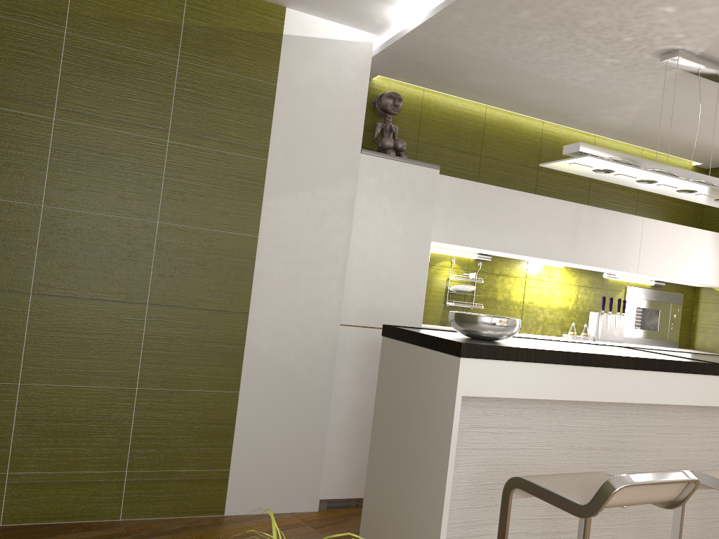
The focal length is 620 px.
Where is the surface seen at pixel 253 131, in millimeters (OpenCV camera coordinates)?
(-563, -736, 3320)

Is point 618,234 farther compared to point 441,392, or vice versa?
point 618,234

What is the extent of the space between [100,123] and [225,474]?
1897 millimetres

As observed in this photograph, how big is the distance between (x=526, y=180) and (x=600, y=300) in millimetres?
1188

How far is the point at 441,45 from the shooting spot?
3.44 metres

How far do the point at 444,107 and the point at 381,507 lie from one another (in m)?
2.76

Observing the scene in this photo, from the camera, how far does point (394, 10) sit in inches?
129

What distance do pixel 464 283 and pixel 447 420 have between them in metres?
2.21

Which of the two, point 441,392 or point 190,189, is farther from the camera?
point 190,189

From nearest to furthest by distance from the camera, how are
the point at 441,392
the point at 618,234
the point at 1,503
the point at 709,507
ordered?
the point at 441,392, the point at 1,503, the point at 709,507, the point at 618,234

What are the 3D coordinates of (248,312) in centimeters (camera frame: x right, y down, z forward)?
(-60, 23, 333)

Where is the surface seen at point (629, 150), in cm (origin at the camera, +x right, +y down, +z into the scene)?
(219, -97, 506)

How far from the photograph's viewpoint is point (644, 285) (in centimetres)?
517

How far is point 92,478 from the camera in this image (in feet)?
9.96

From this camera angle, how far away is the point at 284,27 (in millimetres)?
3378

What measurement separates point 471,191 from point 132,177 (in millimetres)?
2095

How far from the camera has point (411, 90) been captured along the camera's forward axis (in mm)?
4237

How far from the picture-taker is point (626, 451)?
2.93 metres

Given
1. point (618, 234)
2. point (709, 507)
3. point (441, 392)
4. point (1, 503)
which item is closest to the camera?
point (441, 392)

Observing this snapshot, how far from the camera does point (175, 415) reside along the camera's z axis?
3191 millimetres

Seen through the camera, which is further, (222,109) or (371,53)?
(371,53)

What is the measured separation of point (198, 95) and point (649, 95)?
8.82ft

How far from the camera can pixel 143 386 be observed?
312cm
